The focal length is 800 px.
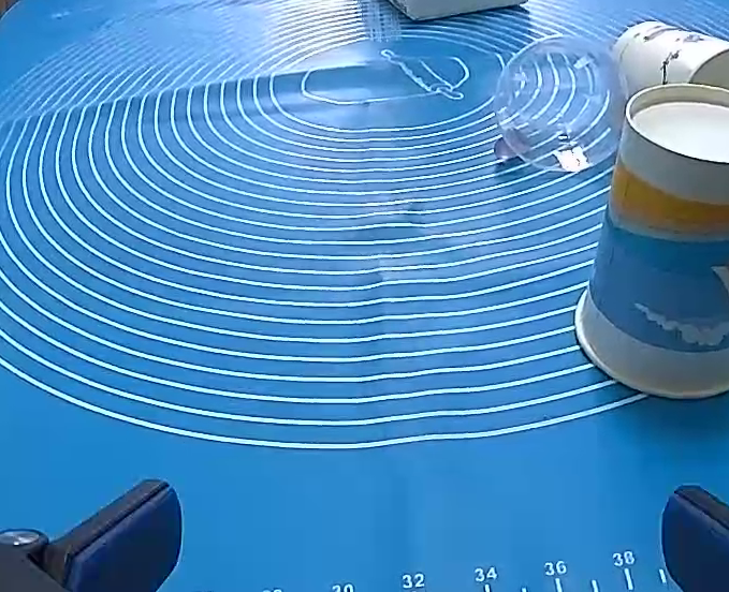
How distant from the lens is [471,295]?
0.299 metres

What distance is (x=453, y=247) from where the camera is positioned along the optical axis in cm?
32.3

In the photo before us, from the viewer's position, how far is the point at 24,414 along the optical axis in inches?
10.67

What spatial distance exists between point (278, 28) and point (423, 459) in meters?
0.389

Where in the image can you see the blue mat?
(169, 267)

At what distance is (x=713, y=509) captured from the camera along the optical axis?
4.87 inches

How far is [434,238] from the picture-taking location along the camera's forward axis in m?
0.330

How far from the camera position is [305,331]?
0.956ft

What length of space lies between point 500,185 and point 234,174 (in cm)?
12.8

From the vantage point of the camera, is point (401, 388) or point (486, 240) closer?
point (401, 388)

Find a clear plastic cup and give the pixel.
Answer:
[555, 104]

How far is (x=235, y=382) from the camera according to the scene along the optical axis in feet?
0.901

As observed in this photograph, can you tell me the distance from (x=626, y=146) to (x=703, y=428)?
0.305 ft

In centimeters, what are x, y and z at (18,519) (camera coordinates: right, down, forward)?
(-11.2, 7.1, 23.4)

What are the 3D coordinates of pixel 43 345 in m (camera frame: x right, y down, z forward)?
(-0.127, 0.019, 0.299)

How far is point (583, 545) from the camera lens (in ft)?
0.692

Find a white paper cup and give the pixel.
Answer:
(703, 67)

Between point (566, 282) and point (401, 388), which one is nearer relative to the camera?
point (401, 388)

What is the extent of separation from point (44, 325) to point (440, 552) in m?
0.188

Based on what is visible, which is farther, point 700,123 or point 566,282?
point 566,282
